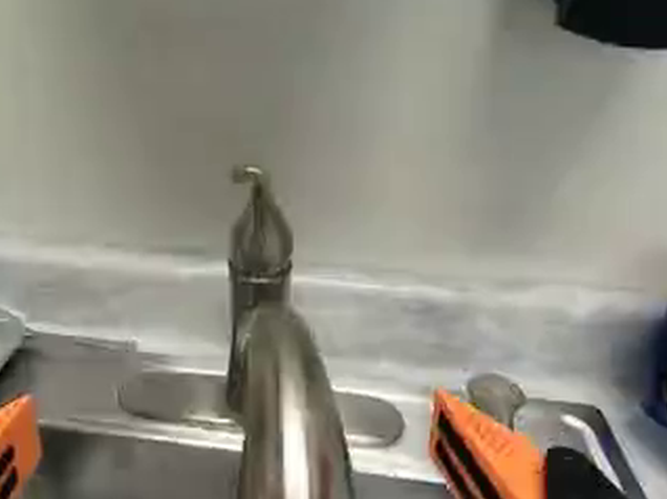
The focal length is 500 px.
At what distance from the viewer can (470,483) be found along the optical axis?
0.158 metres

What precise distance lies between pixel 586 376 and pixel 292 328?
0.386 meters

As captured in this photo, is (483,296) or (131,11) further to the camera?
(483,296)

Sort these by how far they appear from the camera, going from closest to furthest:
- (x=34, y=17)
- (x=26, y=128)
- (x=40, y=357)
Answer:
(x=34, y=17)
(x=26, y=128)
(x=40, y=357)

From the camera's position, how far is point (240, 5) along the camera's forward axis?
376 millimetres

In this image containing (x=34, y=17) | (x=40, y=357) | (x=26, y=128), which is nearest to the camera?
(x=34, y=17)

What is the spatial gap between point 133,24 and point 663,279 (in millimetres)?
501

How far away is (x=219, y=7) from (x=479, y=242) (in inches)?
11.58

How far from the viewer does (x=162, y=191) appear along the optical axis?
450 millimetres

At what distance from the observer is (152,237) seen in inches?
18.74

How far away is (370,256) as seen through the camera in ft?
1.606

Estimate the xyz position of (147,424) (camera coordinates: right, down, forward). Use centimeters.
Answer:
(-16.3, 15.7, 40.9)

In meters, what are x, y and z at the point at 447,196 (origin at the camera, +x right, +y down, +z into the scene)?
(0.093, -0.043, 0.459)

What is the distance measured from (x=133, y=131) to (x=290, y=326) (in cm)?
27.5

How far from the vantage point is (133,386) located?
440 millimetres

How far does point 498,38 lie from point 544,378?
31.2 centimetres

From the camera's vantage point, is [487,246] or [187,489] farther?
[487,246]

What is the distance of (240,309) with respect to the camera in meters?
0.370

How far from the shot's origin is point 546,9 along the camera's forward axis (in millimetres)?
388

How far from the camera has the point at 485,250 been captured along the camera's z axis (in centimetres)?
48.7

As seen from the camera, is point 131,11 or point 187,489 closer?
point 131,11

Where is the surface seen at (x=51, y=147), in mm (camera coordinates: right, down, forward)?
(-257, -94, 425)

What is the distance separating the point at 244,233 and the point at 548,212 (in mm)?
268
